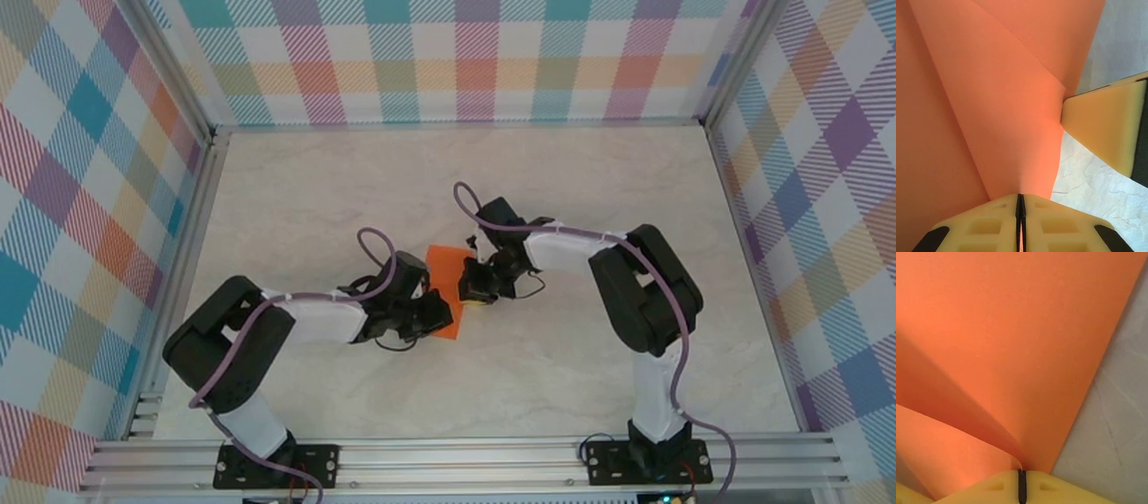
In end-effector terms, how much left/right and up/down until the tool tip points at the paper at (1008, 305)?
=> About 0.2 inches to the left and 2.2 inches up.
